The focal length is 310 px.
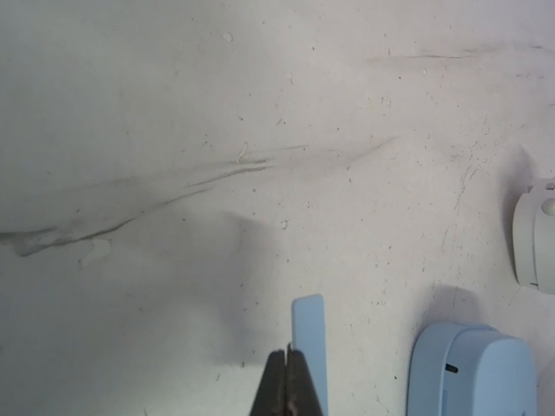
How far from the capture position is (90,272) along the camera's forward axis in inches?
4.14

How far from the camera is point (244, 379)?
0.13 metres

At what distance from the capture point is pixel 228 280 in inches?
5.15

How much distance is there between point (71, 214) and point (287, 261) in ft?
0.28

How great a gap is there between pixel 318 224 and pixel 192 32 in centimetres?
10.0

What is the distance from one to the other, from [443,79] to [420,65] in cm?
3.1

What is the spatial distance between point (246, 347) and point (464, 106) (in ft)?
0.81

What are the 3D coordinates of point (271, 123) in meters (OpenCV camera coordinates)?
(-0.003, -0.038, 0.145)

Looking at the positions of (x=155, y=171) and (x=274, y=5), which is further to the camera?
(x=274, y=5)

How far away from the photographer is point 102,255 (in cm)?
10.7

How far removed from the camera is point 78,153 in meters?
0.10

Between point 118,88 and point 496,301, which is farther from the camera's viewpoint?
point 496,301

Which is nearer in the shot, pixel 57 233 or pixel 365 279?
pixel 57 233

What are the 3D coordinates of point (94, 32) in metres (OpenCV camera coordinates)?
(-0.064, -0.058, 0.108)

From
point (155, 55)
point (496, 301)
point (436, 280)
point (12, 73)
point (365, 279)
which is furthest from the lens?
point (496, 301)

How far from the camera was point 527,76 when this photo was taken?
341 mm

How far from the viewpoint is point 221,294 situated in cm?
12.9

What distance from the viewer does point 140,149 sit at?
0.11 m

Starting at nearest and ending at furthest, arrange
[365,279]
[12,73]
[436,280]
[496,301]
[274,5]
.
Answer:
1. [12,73]
2. [274,5]
3. [365,279]
4. [436,280]
5. [496,301]

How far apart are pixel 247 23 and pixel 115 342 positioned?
13.4 centimetres

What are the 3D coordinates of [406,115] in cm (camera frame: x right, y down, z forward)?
(8.8, -6.0, 20.5)

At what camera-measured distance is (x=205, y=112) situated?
0.13 meters

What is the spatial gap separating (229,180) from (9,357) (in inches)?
3.40
